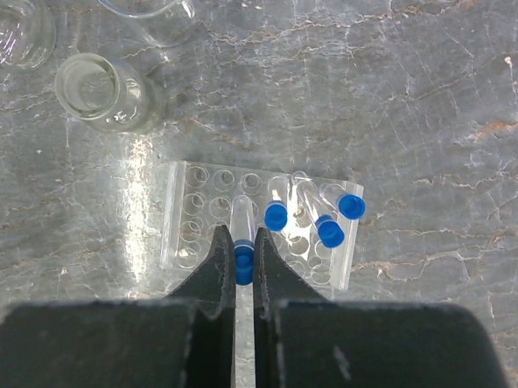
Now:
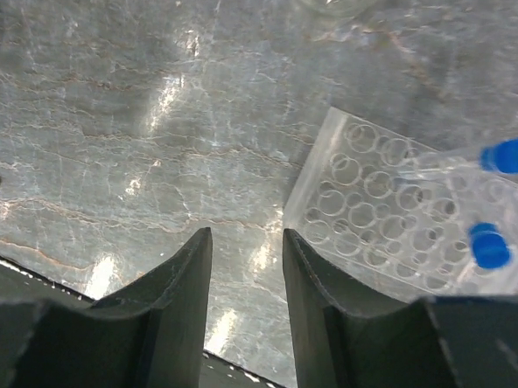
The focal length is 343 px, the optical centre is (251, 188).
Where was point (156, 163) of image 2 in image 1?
[63, 271]
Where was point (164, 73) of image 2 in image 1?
[46, 202]
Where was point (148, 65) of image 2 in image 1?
[32, 200]
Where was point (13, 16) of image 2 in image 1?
out of view
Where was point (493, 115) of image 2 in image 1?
[289, 145]
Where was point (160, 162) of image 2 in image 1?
[66, 269]
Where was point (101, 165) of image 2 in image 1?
[21, 289]
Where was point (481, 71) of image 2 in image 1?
[265, 120]
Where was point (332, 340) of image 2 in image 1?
on the gripper
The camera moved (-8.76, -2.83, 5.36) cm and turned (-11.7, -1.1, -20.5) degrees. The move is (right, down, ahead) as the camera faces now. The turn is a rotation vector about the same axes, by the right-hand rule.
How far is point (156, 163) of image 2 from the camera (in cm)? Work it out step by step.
In image 1: (63, 271)
Lens distortion: small
Without the rotation = (63, 271) rotated by (11.7, 1.1, 20.5) degrees = (68, 132)
Shift in x = 68 - 156 = -88 px
Pixels from centre = 68 - 251 = -183 px
Depth = (focal length * move right - pixels from centre * move ahead) / shift = (343 * (-8.76) - (-183) * 5.36) / (-88) = (-3004.68 - (-980.88)) / (-88) = -2023.8 / (-88) = 23.0 cm
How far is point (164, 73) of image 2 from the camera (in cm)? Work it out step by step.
In image 1: (46, 202)
Lens distortion: small
Without the rotation = (46, 202) rotated by (11.7, 1.1, 20.5) degrees = (69, 59)
Shift in x = 69 - 164 = -95 px
Pixels from centre = 69 - 251 = -182 px
Depth = (focal length * move right - pixels from centre * move ahead) / shift = (343 * (-8.76) - (-182) * 5.36) / (-95) = (-3004.68 - (-975.52)) / (-95) = -2029.16 / (-95) = 21.4 cm
